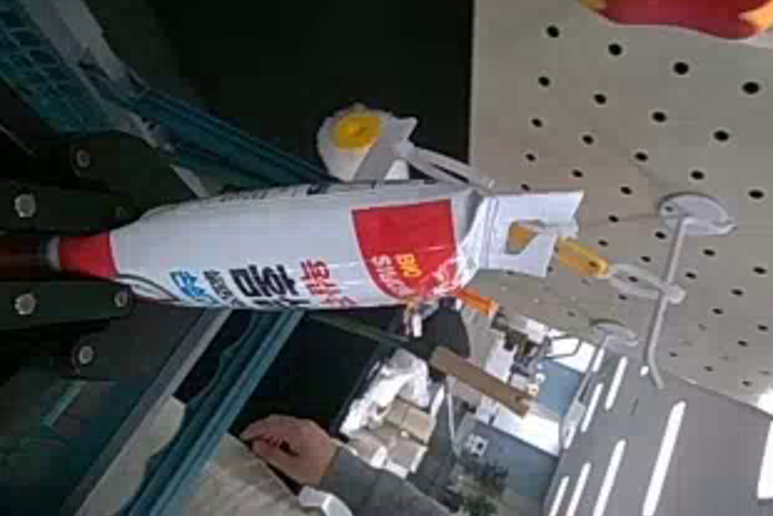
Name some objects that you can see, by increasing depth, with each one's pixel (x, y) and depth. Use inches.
blue plastic crate: [200, 140], 8.7 in
yellow and white object: [345, 138], 10.7 in
white pegboard hook: [689, 215], 11.6 in
white pegboard hook: [609, 330], 17.5 in

